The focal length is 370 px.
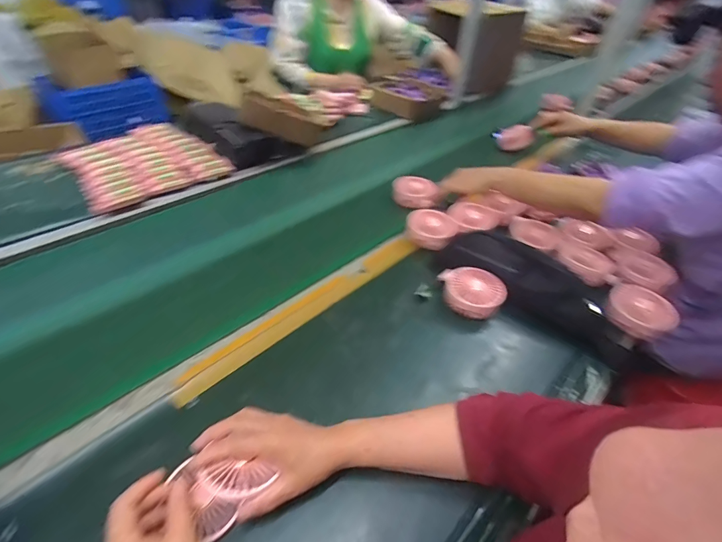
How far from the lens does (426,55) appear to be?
1549mm

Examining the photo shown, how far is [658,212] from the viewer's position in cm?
60.1

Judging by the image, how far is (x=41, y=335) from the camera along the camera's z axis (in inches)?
22.42

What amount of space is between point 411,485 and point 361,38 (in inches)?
65.66

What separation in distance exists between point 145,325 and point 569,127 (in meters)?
1.082

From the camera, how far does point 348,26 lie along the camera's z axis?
4.961ft

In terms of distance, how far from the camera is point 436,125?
1.264 meters

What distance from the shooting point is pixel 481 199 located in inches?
31.39

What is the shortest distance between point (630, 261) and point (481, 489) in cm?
52.2

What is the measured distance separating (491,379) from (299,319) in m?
0.300

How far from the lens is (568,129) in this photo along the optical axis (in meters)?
0.974

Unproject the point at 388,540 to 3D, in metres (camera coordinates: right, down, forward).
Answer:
(0.029, 0.281, 0.387)

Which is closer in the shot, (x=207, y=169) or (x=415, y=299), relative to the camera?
(x=415, y=299)

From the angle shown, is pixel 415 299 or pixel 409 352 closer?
pixel 409 352

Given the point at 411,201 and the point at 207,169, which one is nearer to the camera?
the point at 411,201

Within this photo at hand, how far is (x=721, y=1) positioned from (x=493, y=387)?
0.626m

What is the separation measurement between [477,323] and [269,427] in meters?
0.356

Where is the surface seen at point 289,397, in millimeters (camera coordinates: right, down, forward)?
(-99, 175, 514)

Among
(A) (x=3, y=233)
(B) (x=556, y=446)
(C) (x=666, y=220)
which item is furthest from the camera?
(A) (x=3, y=233)

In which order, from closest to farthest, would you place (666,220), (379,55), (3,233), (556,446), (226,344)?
(556,446), (226,344), (666,220), (3,233), (379,55)

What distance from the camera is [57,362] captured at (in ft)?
1.872

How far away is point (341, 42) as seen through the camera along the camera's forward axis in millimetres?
1555

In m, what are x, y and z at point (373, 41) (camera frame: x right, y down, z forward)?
(0.053, -0.985, 1.594)
